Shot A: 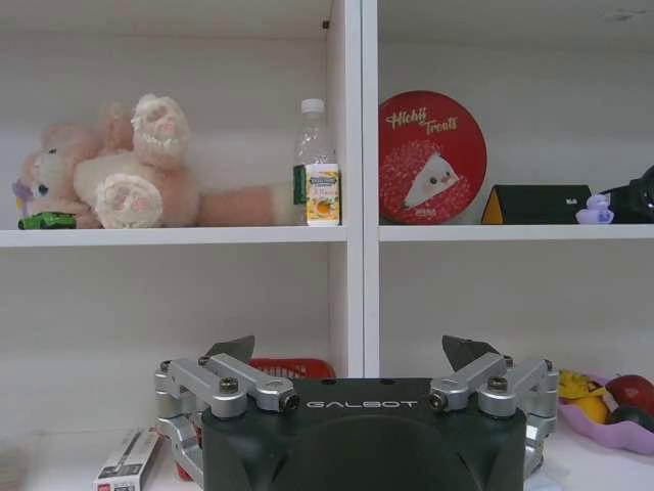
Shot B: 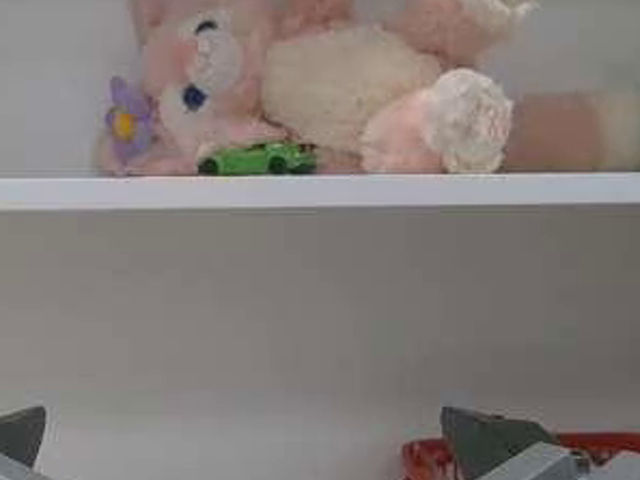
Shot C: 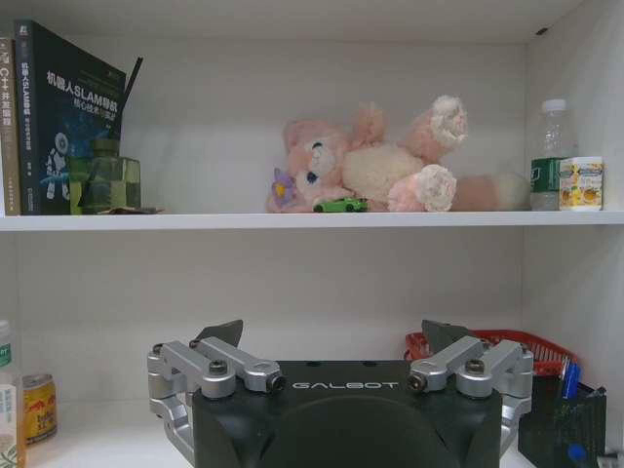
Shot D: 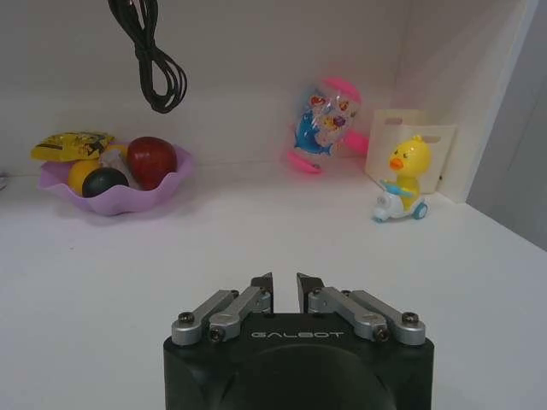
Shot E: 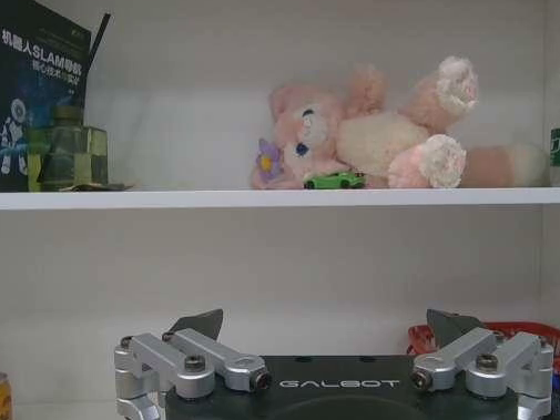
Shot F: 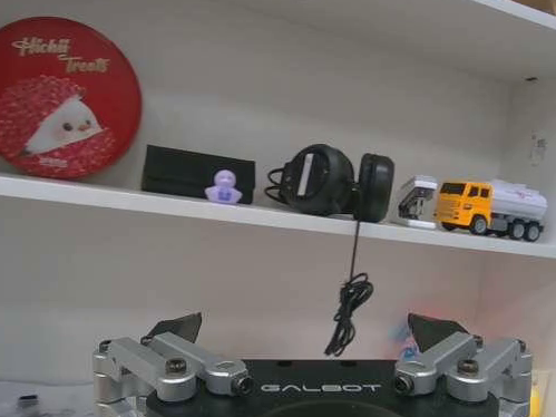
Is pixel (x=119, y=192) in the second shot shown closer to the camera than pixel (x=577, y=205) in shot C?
Yes
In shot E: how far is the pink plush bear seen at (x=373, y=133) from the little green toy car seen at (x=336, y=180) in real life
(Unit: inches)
Approx. 4.0 inches
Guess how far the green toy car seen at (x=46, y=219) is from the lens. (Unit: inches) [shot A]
Approx. 19.6 inches
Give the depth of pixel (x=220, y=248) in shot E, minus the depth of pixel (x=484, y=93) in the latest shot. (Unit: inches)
-6.9 inches
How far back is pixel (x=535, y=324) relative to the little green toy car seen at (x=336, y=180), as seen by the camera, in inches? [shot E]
Approx. 6.3 inches
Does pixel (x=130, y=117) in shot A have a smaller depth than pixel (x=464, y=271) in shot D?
No
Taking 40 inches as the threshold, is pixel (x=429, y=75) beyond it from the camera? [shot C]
No
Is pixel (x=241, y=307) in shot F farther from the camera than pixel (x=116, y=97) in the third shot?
Yes
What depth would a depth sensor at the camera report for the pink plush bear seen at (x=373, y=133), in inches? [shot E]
Approx. 23.7 inches
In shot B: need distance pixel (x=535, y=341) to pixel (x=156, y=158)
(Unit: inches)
Approx. 14.9 inches
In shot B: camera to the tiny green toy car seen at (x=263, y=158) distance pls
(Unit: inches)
Approx. 21.8 inches
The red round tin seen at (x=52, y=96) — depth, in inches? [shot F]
Approx. 23.4 inches
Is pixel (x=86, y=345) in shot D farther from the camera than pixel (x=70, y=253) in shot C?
No
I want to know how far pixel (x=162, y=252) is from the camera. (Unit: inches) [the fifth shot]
Approx. 28.6 inches
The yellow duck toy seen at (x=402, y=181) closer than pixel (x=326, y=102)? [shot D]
Yes
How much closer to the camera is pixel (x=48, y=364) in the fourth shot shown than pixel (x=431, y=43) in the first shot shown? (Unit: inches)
17.0 inches
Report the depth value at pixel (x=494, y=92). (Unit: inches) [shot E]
Approx. 28.4 inches
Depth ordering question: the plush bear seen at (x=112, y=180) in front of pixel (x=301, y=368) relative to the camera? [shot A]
Yes
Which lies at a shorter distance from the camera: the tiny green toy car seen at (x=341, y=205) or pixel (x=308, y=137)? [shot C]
The tiny green toy car seen at (x=341, y=205)
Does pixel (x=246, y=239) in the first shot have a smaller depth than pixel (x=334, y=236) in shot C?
Yes
